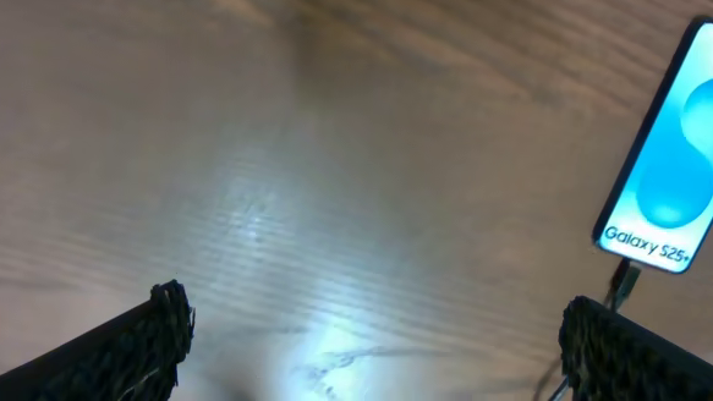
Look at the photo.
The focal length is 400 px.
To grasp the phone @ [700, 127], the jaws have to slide right.
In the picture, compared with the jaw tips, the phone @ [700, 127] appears higher.
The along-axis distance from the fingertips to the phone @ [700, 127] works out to 6.9 in.
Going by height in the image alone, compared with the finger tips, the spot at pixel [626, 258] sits higher.
